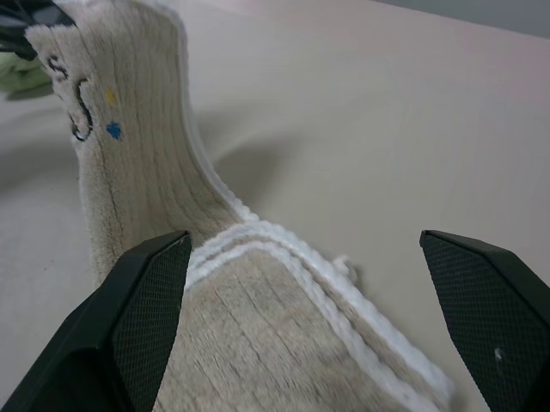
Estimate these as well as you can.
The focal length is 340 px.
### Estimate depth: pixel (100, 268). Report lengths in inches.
7 in

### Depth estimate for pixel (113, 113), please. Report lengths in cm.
19 cm

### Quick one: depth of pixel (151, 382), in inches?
3 in

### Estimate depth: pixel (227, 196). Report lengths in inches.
9 in

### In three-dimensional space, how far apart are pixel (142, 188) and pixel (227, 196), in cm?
6 cm

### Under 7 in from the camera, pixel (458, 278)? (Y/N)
Y

